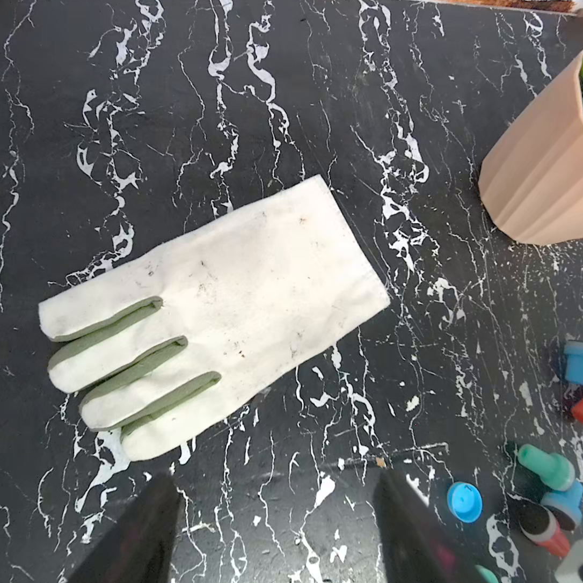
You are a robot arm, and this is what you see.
Q: Measured from the camera, what are the coordinates of the white glove along x forward, y right, z up? Please use cm.
A: (28.4, -5.2, -1.9)
